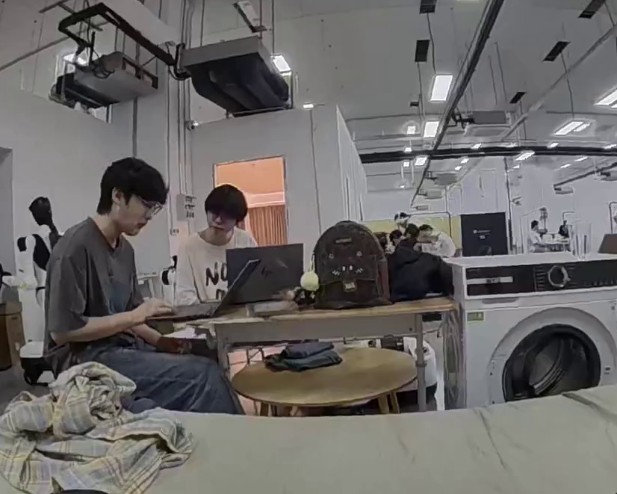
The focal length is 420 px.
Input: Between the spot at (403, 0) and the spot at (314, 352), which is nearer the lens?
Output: spot at (314, 352)
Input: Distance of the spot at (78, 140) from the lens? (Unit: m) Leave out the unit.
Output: 5.08
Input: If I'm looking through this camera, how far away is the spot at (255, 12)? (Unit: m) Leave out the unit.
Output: 6.09
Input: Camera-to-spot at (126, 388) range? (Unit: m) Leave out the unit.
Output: 0.77
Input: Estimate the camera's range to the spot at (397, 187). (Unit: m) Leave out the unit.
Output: 7.80
